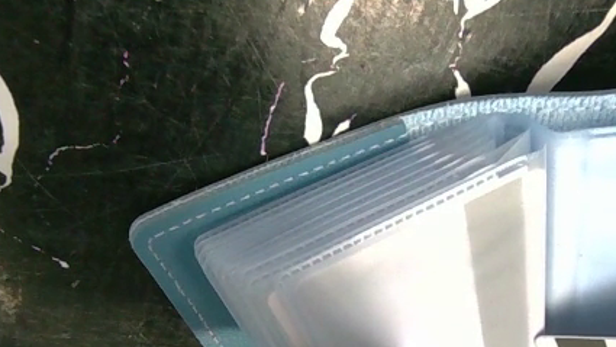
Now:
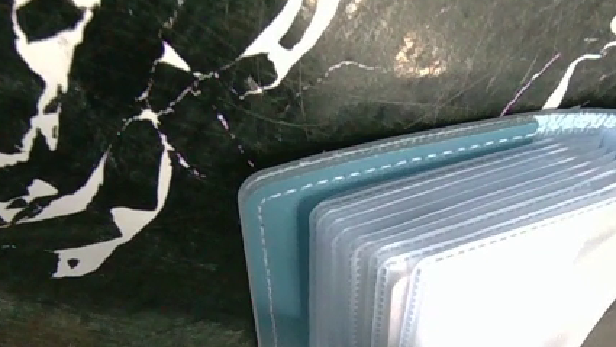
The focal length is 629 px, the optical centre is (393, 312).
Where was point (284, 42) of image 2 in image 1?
out of view
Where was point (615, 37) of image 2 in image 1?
[337, 50]
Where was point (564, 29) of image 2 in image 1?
[270, 60]
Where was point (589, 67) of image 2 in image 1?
[329, 84]
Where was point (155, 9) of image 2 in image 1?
out of view
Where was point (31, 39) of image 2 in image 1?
out of view
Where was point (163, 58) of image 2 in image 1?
out of view
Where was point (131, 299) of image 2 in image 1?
out of view
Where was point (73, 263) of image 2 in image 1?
out of view
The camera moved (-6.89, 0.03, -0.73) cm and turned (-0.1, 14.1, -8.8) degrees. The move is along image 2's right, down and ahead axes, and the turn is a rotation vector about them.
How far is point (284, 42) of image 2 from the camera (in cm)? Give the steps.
Same point in image 1: out of view, so can't triangulate
Depth by eye ≈ 9.1 cm
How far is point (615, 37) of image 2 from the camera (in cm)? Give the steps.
Same point in image 1: (337, 50)
Lens distortion: small
With the camera's turn undone = (337, 50) rotated by (0.1, -14.1, 8.8) degrees = (219, 19)
Disparity in x = 219 - 615 = -396 px
Pixels from centre = 219 - 393 = -174 px
Depth = (focal length × move right - pixels from centre × move ahead) / disparity = (629 × (-6.89) - (-174) × (-0.73)) / (-396) = (-4333.81 - 127.02) / (-396) = -4460.83 / (-396) = 11.3 cm
